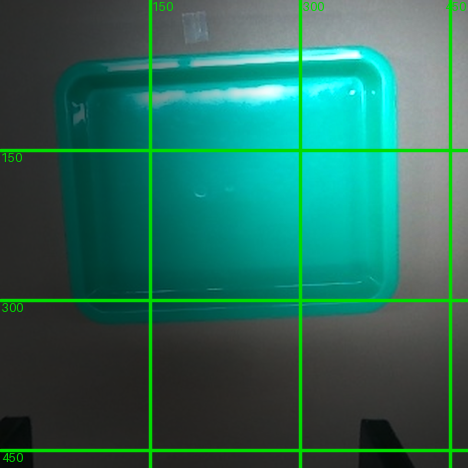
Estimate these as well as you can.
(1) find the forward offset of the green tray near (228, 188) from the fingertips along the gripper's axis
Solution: 41.9 cm
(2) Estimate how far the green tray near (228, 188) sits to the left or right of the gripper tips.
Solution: Right: 0.6 cm
